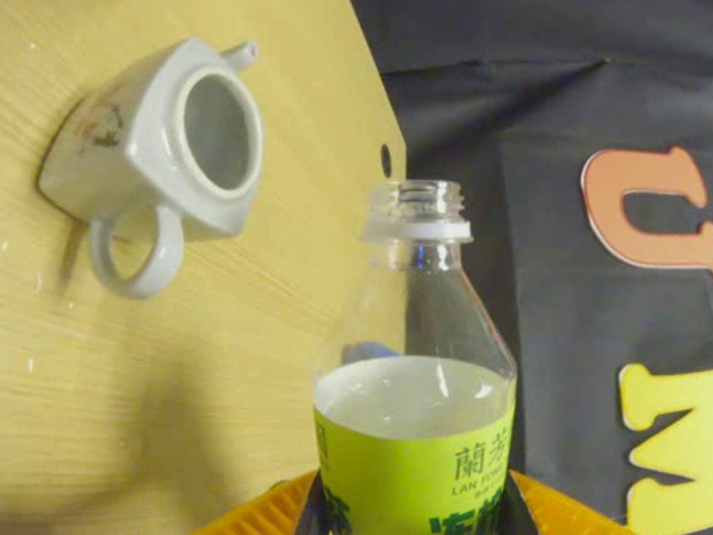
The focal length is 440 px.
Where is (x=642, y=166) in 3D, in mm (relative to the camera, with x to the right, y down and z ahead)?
(574, -248, 725)

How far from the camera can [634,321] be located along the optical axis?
584 mm

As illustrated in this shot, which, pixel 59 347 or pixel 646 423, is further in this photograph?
pixel 646 423

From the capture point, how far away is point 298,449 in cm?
29.0

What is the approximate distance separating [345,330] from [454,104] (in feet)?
2.949

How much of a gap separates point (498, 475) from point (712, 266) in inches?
30.92

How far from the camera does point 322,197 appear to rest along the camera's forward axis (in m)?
0.425

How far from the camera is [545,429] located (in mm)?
536

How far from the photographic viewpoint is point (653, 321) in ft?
1.893

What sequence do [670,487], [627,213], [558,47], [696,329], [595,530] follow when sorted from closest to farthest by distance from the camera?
[595,530] < [670,487] < [696,329] < [627,213] < [558,47]

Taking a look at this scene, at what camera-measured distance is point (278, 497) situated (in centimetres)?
11.9

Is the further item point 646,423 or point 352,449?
point 646,423

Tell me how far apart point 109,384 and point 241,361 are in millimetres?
105

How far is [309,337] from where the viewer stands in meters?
0.350

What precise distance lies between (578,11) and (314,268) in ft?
3.023

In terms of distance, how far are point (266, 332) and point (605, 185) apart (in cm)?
72.4

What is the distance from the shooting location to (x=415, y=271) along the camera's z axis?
116 mm

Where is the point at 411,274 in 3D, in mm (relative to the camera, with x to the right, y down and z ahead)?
(15, 2, 116)

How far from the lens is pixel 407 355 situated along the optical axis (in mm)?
109

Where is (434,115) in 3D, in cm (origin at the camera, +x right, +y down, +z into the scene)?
(15.8, -37.6, 87.4)

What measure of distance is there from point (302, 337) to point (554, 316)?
0.449m

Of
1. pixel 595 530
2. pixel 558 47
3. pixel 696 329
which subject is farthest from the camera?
pixel 558 47

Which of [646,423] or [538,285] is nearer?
[646,423]
